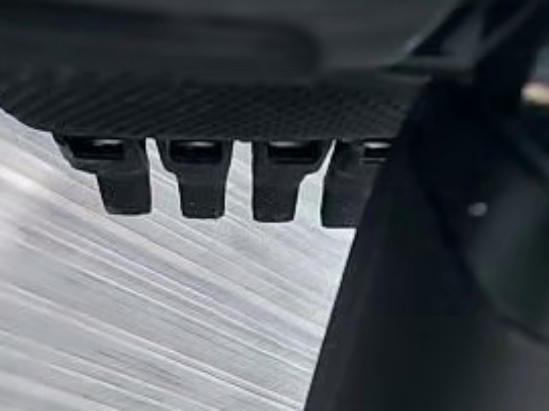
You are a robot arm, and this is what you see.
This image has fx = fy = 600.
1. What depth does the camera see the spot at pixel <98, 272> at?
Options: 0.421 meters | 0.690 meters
0.690 meters
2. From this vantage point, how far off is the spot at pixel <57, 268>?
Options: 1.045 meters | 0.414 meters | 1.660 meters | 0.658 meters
0.658 meters
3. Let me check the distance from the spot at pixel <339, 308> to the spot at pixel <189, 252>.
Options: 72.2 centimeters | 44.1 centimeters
72.2 centimeters
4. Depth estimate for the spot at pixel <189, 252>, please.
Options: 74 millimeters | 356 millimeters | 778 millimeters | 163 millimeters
778 millimeters
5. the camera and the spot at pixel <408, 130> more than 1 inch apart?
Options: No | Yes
Yes
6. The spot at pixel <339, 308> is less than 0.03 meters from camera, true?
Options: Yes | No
No
